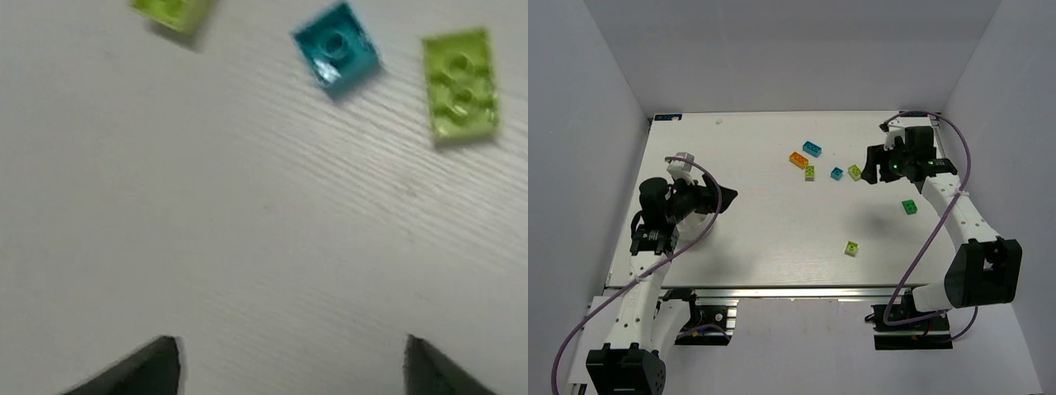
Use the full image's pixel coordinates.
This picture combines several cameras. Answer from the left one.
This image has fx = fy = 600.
From end to end, how long is the lime brick at <461, 82> in inches?
Answer: 2.0 inches
i wonder if the lime brick at <461, 82> is wider than 2 inches
Write 1 for yes and 0 for no.
Answer: 0
How far back from the lens is the lime brick at <461, 82> in inches?
Answer: 10.8 inches
